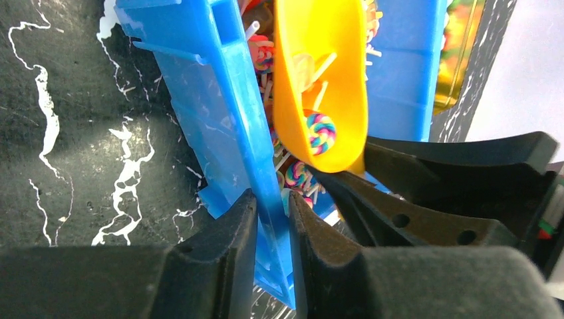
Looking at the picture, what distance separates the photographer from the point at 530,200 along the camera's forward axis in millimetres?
123

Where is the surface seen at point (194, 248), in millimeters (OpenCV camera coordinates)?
(-21, 22, 74)

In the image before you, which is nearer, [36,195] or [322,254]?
[322,254]

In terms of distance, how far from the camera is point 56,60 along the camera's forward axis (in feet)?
0.49

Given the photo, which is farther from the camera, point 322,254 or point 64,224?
point 64,224

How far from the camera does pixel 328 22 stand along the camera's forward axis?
146mm

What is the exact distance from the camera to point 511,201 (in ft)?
0.43

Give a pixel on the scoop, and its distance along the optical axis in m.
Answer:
[320,74], 0.165 m

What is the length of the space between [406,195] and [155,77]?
0.18 metres

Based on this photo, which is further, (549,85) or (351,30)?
(549,85)

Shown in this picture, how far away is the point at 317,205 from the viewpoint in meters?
0.28

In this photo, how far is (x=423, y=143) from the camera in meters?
0.17

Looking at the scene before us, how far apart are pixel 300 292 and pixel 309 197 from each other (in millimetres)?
182

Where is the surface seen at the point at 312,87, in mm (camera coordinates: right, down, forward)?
(22, -45, 174)

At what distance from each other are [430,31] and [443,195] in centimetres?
10.0

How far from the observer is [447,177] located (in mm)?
159

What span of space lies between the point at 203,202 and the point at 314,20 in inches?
6.06

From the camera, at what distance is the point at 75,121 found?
164mm
